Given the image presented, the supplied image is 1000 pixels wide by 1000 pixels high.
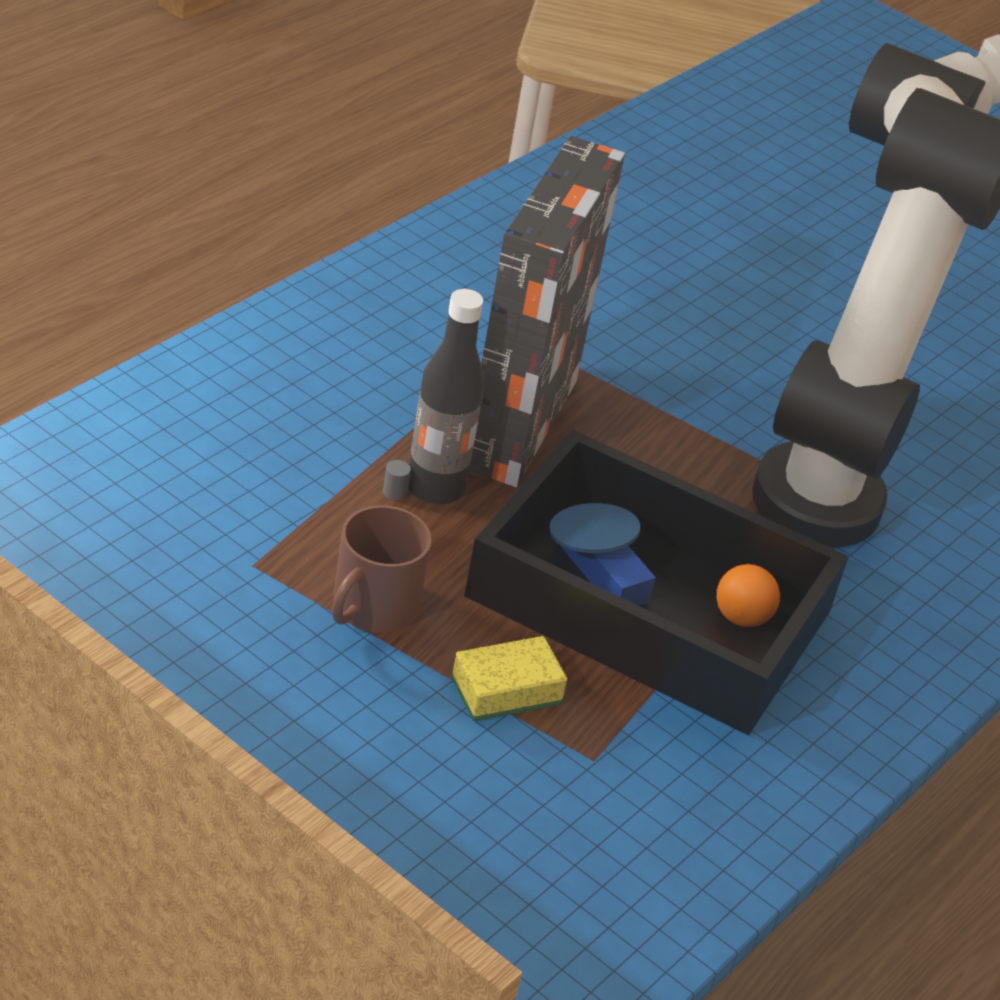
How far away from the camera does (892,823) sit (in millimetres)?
2831

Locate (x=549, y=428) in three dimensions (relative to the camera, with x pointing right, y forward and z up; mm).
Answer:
(52, 2292, 74)

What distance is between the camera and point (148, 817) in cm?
156.2

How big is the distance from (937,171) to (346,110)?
201.6 centimetres

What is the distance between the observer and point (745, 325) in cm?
248.4

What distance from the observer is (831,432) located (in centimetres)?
214.1

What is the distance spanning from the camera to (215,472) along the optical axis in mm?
2169

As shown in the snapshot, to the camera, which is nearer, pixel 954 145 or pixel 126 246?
pixel 954 145

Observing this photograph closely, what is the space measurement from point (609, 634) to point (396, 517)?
0.739 feet

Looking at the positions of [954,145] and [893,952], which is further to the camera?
[893,952]

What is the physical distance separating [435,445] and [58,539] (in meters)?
0.369

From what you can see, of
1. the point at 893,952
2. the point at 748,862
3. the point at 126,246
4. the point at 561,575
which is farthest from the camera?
the point at 126,246

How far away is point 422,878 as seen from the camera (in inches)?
72.00

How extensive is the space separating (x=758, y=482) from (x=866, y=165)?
0.709 m

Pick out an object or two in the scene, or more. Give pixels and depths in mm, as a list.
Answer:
- mug (381, 585): 1996 mm
- box (543, 306): 2072 mm

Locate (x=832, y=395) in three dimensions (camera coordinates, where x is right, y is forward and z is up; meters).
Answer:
(0.322, 2.135, 0.101)

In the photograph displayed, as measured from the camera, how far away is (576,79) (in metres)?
3.229

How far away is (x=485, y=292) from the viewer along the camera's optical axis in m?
2.460
